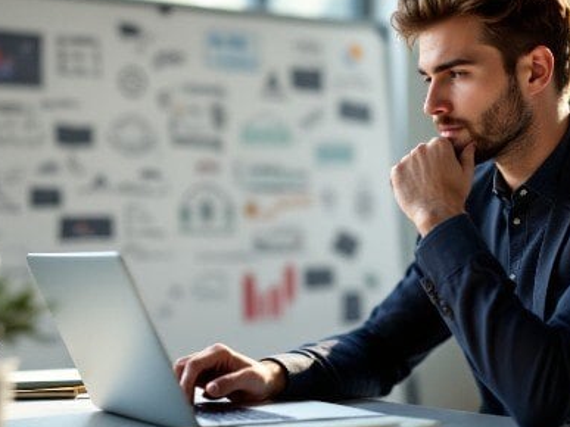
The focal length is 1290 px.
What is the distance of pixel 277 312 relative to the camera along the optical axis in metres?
4.39

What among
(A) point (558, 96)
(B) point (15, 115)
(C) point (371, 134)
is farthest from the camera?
(C) point (371, 134)

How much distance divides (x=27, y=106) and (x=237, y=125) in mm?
754

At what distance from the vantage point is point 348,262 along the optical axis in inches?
181

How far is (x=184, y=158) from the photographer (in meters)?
4.24

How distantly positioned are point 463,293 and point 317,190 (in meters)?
2.95

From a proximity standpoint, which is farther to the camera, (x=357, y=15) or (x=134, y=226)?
(x=357, y=15)

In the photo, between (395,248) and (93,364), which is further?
(395,248)

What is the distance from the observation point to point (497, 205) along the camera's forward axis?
2.06m

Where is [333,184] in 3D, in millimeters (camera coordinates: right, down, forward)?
(173, -102, 4583)

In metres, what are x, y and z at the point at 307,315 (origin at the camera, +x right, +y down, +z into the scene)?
(0.08, 0.35, 4.46)

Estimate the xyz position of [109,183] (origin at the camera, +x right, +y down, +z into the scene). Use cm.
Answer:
(-55, -10, 409)

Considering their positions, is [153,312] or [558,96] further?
[153,312]

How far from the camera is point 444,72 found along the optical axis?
1.99 meters

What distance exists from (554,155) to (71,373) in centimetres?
83

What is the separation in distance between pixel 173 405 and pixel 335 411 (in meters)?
0.24

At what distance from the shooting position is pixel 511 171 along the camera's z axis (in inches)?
80.2

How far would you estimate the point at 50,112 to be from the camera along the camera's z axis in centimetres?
399

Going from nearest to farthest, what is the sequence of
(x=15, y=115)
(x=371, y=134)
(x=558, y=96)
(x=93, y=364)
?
1. (x=93, y=364)
2. (x=558, y=96)
3. (x=15, y=115)
4. (x=371, y=134)

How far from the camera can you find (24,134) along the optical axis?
394 cm

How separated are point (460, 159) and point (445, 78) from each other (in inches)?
5.4

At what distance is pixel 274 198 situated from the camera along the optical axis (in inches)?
175

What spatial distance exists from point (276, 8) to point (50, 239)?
1414 millimetres
